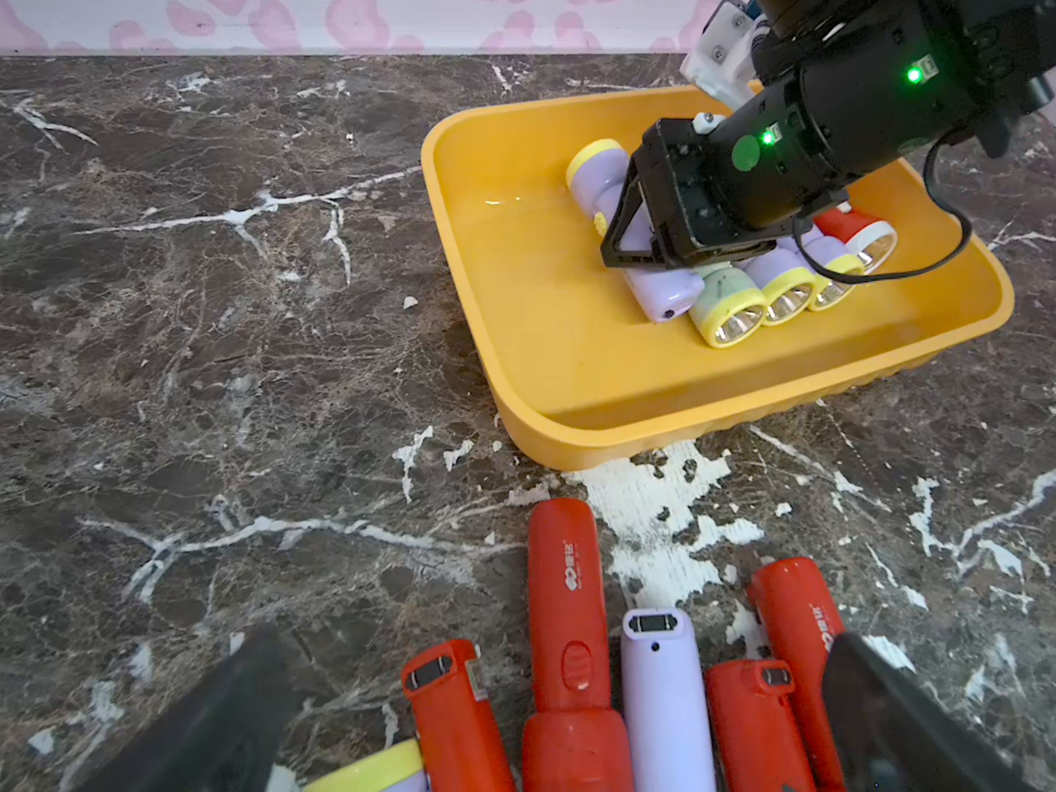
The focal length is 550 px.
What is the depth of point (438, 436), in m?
0.32
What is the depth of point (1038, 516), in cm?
34.8
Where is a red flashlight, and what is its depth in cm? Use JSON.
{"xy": [469, 781], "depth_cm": 21.1}
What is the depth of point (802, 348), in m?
0.39
